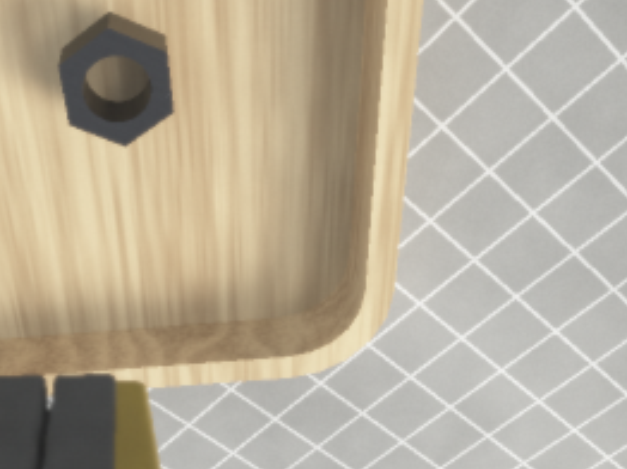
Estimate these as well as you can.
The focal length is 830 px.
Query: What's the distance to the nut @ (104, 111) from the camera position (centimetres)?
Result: 19.9 centimetres
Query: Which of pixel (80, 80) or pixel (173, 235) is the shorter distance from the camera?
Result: pixel (80, 80)
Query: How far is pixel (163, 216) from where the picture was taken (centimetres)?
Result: 22.6 centimetres
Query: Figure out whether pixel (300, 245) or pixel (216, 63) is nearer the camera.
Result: pixel (216, 63)
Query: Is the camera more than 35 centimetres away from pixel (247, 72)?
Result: no
